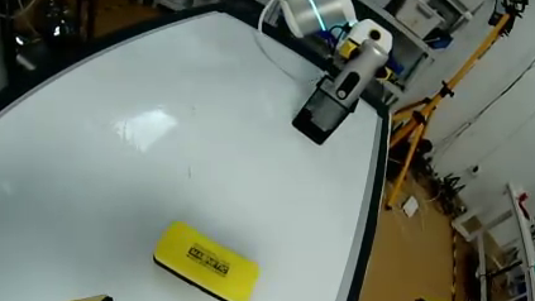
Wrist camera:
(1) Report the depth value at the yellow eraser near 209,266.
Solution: Roughly 26.1 cm from the viewpoint.
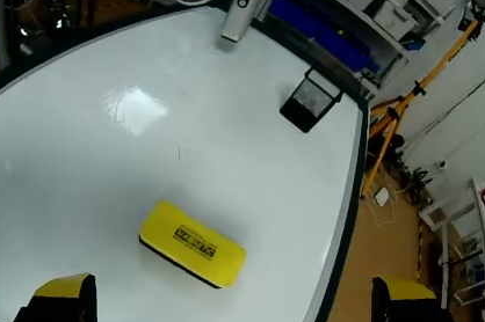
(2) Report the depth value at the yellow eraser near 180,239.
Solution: Roughly 23.6 cm from the viewpoint.
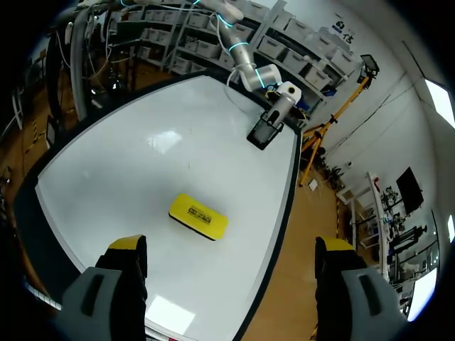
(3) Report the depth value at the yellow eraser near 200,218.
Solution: Roughly 26.1 cm from the viewpoint.
